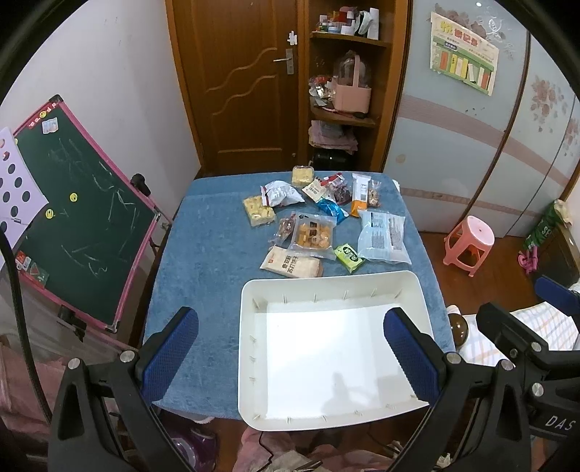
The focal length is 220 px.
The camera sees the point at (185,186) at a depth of 153 cm.
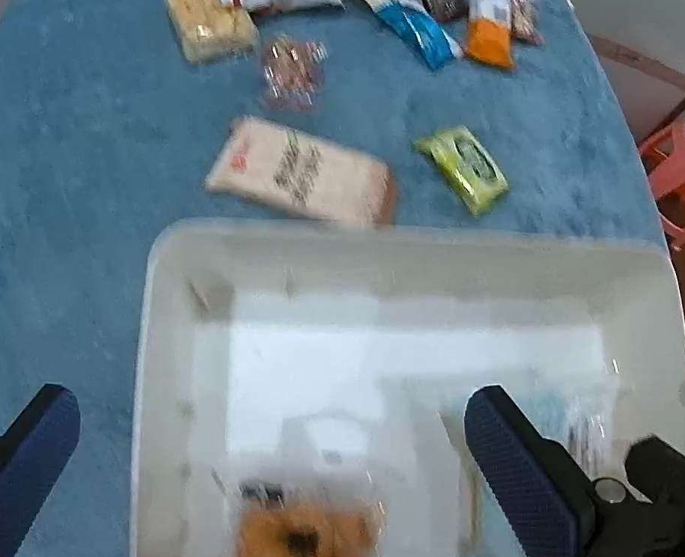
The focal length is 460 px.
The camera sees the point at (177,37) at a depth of 38 cm.
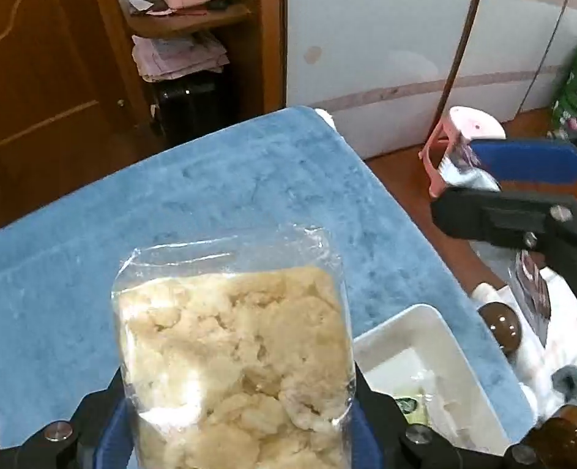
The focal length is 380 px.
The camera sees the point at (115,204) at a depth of 54 cm.
